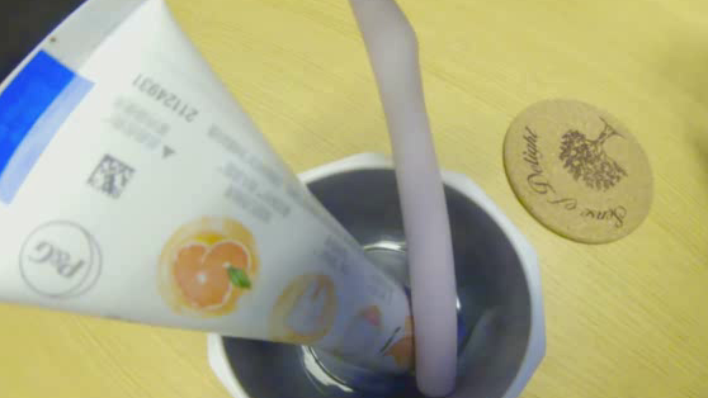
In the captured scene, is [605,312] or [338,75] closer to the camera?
[605,312]

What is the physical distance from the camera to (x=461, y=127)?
0.225m

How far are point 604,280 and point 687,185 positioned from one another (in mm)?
106

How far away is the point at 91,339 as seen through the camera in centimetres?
19.7

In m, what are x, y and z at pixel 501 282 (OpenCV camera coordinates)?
(0.046, 0.029, 0.119)

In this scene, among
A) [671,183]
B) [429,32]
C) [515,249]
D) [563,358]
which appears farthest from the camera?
[429,32]

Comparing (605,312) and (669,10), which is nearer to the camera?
(605,312)

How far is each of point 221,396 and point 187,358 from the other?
30 millimetres

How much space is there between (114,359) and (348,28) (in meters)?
0.288

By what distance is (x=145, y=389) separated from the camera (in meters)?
0.182

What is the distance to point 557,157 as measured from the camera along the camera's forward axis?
0.670ft

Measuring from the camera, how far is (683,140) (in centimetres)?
21.3

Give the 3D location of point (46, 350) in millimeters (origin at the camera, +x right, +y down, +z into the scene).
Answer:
(-211, 103, 196)

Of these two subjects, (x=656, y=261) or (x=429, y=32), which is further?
(x=429, y=32)

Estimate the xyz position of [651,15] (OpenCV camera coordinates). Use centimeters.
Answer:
(27.5, -21.7, 27.4)

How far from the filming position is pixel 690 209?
19.1cm

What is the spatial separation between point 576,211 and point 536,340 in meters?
0.123

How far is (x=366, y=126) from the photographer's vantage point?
0.231 m

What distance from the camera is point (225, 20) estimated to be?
0.290 meters

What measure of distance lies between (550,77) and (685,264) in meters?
0.160

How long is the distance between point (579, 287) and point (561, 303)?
1.4 centimetres

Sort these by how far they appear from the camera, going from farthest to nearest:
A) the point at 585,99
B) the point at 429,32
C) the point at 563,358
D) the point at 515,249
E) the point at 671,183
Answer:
the point at 429,32, the point at 585,99, the point at 671,183, the point at 563,358, the point at 515,249

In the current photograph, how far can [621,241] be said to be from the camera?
0.188 m
